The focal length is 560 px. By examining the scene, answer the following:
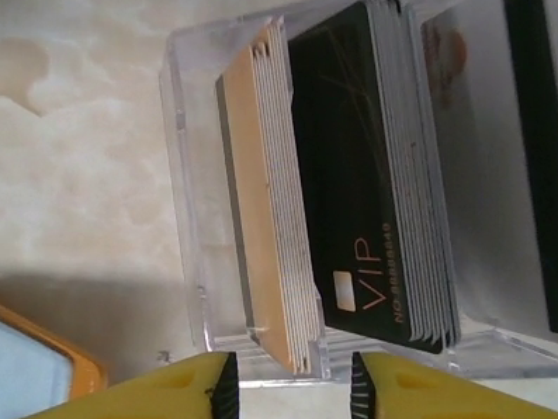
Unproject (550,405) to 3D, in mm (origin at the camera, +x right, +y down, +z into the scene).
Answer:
(94, 68, 193)

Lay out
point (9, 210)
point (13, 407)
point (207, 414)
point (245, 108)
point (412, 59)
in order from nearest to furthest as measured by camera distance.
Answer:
point (207, 414) < point (412, 59) < point (245, 108) < point (13, 407) < point (9, 210)

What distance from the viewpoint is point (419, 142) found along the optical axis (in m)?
0.132

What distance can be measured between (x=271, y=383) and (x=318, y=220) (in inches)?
2.96

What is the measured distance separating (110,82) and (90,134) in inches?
0.83

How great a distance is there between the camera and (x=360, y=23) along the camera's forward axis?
0.135 metres

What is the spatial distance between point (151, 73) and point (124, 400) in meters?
0.153

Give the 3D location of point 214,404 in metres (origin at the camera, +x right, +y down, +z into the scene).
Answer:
(-0.009, 0.026, 0.077)

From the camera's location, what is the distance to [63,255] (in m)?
0.212

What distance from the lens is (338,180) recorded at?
0.150 metres

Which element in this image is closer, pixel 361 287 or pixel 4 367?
pixel 361 287

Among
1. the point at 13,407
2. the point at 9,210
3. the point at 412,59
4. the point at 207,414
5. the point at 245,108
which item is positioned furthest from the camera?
the point at 9,210

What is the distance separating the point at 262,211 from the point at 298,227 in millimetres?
14

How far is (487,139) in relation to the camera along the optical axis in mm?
139

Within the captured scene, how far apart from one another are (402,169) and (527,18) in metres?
0.045

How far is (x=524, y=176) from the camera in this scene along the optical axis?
13.1 cm

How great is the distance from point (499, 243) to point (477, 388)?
2.91 inches

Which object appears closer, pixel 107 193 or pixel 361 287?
pixel 361 287

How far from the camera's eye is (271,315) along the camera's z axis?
15.7 centimetres

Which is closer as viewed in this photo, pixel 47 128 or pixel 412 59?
pixel 412 59

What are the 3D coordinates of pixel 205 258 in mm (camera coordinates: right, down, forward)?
(-27, 17, 205)

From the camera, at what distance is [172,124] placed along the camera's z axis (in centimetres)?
20.4

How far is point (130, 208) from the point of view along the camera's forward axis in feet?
0.683
